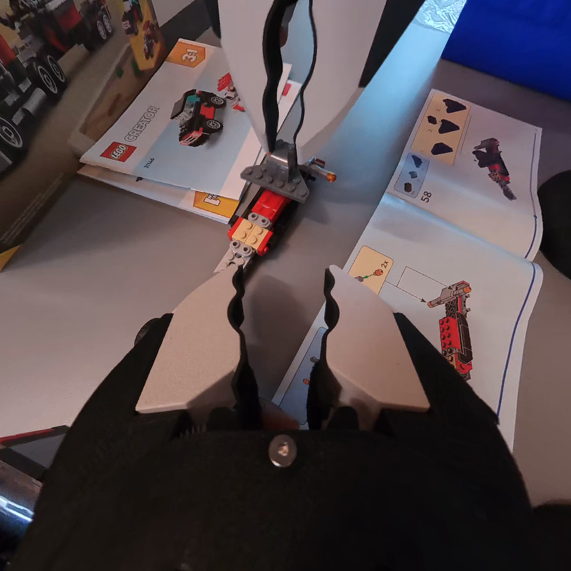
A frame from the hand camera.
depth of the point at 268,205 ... 16.8 centimeters
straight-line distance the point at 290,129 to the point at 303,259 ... 14.2 centimeters
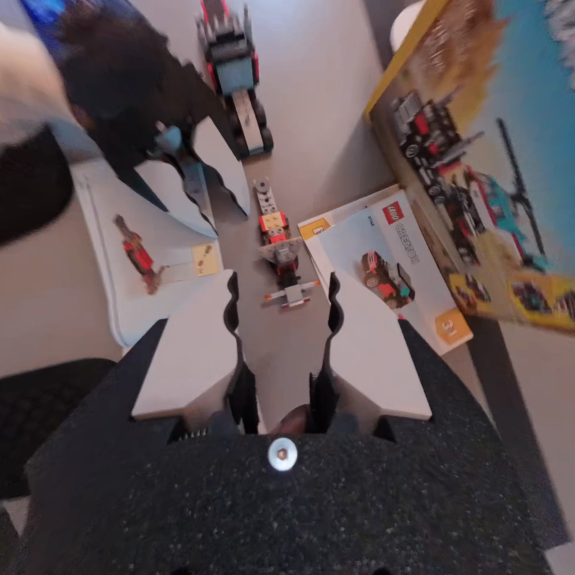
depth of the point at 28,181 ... 23.5 centimeters
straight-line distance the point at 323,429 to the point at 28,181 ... 40.5 centimeters
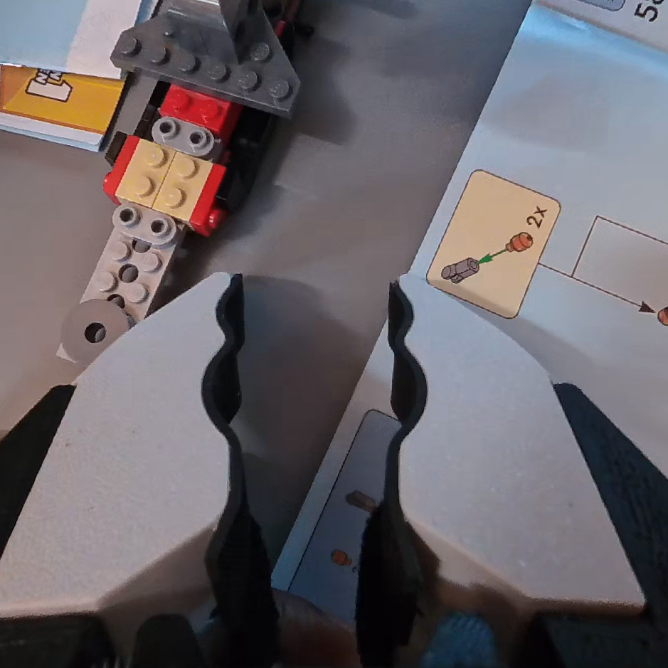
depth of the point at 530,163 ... 15.9 centimeters
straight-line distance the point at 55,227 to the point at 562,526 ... 13.9 centimeters
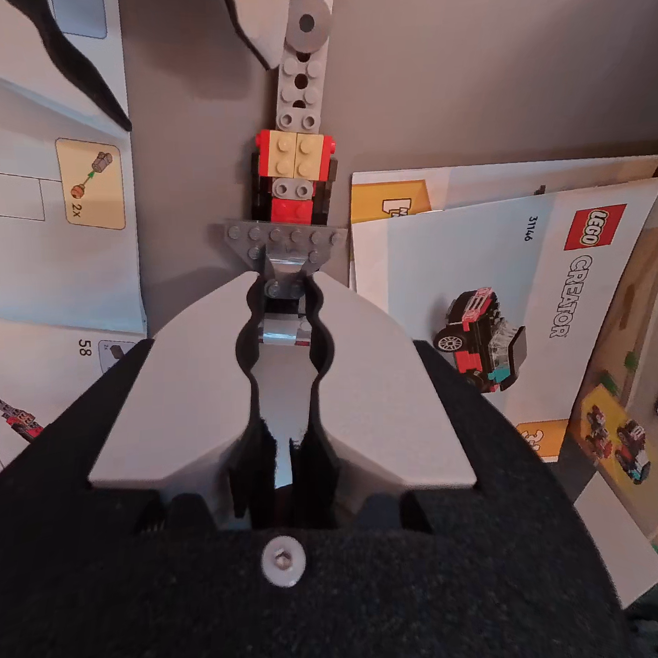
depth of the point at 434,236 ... 17.3 centimeters
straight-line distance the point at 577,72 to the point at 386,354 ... 13.6 centimeters
